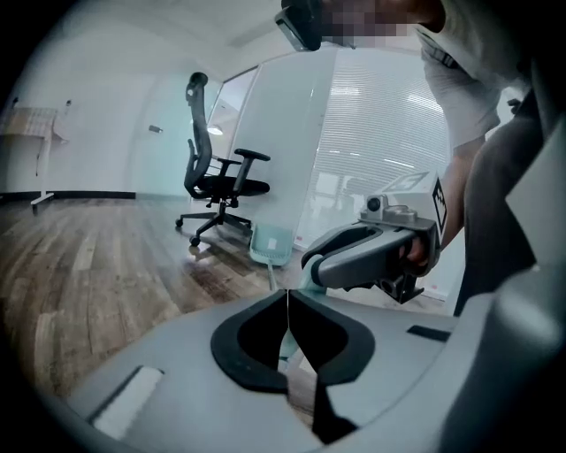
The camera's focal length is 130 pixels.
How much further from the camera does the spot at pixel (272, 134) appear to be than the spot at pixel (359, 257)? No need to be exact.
I'd say 44 inches.
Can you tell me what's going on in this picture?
A wide-angle view past dark gripper jaws shows a person holding a second gripper device in a bright room with an office chair and a light teal dustpan.
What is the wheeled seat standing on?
The wood-look floor
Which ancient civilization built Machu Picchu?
Machu Picchu was built by the Inca.
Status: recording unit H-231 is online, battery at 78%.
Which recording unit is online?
The recording unit that is online is H-231.
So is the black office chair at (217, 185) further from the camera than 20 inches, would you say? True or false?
True.
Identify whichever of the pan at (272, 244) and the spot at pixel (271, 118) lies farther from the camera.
The spot at pixel (271, 118) is more distant.
